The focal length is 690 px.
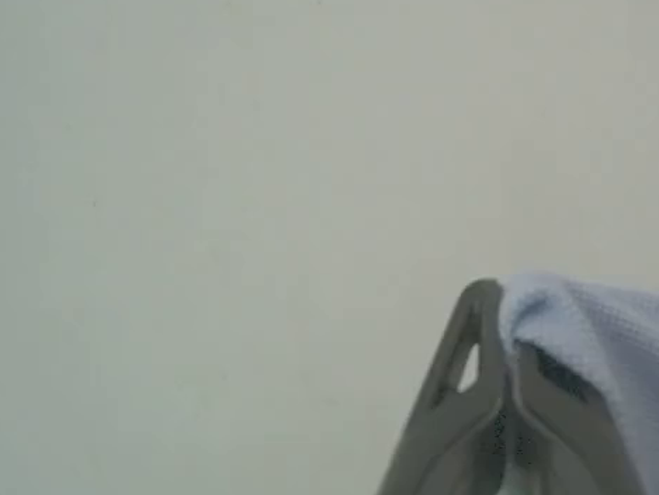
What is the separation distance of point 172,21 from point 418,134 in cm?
14.8

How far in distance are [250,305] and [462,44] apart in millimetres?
214

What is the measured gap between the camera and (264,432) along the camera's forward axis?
51.3cm

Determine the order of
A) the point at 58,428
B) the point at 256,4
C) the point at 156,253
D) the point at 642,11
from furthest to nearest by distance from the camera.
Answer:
the point at 58,428 > the point at 156,253 > the point at 256,4 > the point at 642,11

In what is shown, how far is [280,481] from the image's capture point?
0.529 m

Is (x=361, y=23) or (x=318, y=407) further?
(x=318, y=407)

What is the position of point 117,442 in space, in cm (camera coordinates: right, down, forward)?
(-14.1, 13.4, 54.6)

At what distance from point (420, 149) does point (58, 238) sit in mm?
233

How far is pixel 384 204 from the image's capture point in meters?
0.419

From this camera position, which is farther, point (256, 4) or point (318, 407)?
point (318, 407)

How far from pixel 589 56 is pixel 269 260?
22.9cm

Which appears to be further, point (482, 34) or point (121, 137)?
point (121, 137)

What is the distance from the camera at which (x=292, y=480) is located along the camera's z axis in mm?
525

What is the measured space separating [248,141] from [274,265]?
0.079m

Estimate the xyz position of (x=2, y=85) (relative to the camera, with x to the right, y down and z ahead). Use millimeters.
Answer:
(-182, -94, 452)

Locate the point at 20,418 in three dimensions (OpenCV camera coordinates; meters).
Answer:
(-0.206, 0.116, 0.556)

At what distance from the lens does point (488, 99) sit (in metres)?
0.377

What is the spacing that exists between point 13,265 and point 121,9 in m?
0.183

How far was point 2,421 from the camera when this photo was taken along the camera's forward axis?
0.561 metres

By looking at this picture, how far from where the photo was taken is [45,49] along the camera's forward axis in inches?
17.17

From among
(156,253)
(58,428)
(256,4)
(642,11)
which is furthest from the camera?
(58,428)

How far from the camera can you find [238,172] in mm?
436

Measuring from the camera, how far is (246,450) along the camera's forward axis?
1.716 ft
